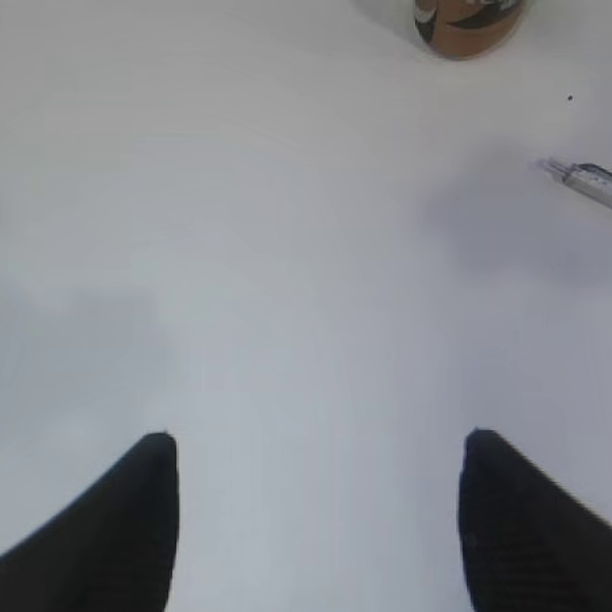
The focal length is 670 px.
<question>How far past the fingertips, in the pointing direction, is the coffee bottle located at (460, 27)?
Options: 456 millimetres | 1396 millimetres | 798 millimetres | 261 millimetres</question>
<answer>261 millimetres</answer>
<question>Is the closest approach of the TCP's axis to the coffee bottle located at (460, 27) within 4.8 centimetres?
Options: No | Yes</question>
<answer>No</answer>
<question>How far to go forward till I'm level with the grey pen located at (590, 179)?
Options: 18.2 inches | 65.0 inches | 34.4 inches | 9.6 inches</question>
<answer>9.6 inches</answer>
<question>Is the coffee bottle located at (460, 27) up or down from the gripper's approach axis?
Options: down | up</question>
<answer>up</answer>
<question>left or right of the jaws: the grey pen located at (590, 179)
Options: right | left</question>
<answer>right</answer>
